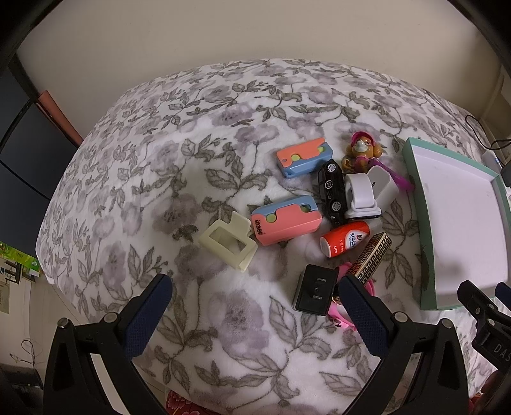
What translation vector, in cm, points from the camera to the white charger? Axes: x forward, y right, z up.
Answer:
(14.7, 9.6, 2.1)
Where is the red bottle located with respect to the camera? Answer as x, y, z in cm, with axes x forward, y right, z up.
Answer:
(17.3, 8.8, -1.9)
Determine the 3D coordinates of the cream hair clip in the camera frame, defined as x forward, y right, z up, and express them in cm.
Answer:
(20.1, -2.8, -2.4)
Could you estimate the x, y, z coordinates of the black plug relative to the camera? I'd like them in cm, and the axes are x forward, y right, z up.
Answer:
(13.4, 4.6, -5.2)
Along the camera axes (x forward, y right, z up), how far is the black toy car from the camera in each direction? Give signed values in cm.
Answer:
(18.8, 7.9, 2.9)
